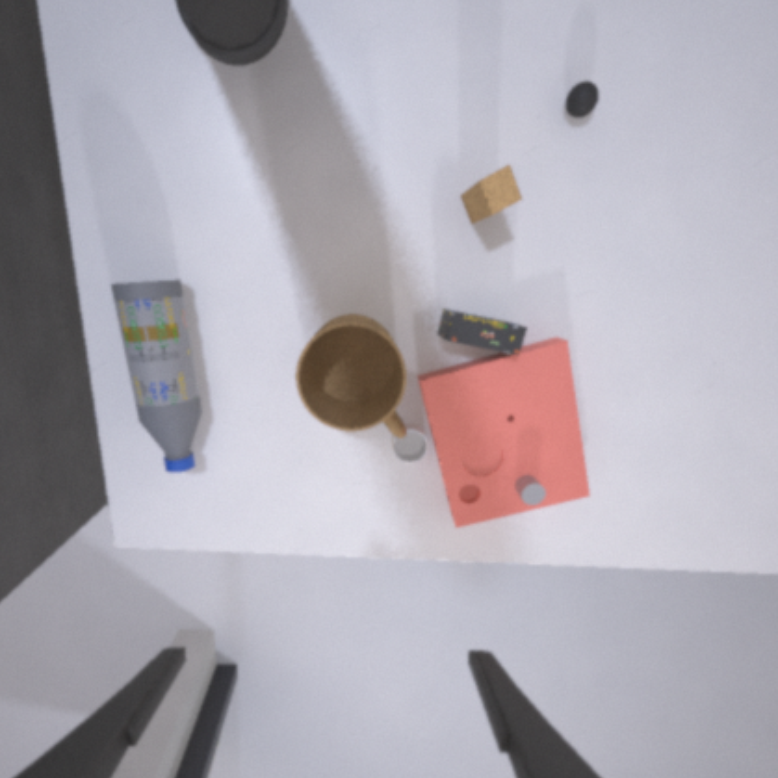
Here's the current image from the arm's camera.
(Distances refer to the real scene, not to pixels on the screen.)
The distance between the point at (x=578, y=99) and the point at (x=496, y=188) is 5in.
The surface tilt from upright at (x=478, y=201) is 1 degree.
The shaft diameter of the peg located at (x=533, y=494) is 1in.
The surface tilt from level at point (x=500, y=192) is 0 degrees.
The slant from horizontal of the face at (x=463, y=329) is 0 degrees.
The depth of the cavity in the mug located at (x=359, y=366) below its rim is 4in.
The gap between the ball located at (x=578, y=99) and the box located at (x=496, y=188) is 3in.
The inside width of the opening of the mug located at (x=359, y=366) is 3in.
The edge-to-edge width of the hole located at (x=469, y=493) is 1in.
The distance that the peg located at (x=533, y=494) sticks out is 1in.
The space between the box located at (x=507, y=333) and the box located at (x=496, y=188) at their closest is 3in.
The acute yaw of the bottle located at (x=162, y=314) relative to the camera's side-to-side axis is 88 degrees.
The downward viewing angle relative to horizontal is 76 degrees.
